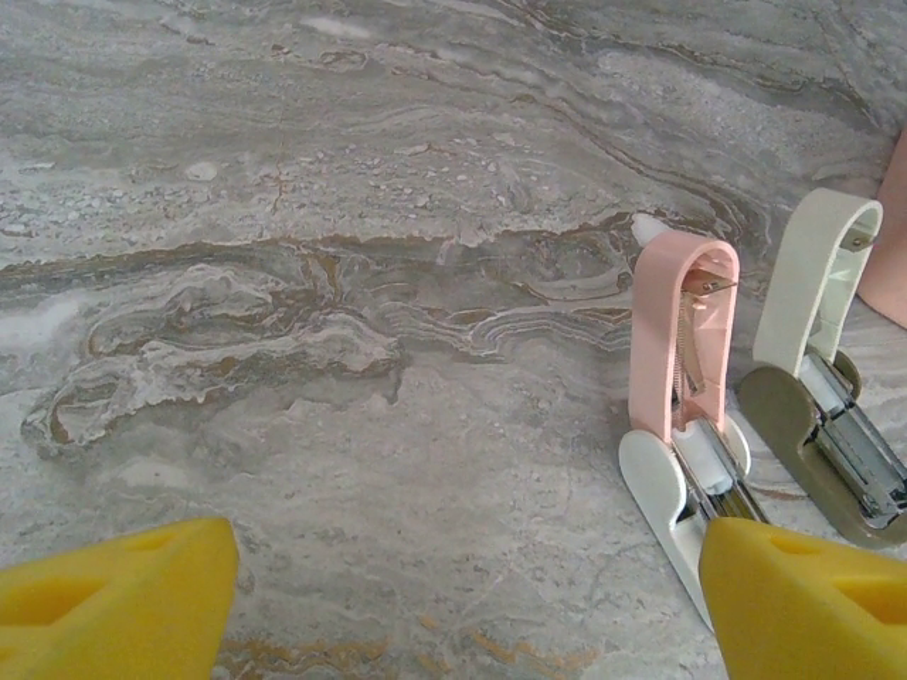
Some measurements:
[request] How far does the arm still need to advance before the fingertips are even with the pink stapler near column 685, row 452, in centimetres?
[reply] 6.0
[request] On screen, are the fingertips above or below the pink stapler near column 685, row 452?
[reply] below
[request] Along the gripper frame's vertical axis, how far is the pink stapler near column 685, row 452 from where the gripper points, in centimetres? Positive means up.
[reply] -2.5
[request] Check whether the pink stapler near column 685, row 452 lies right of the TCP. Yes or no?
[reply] yes
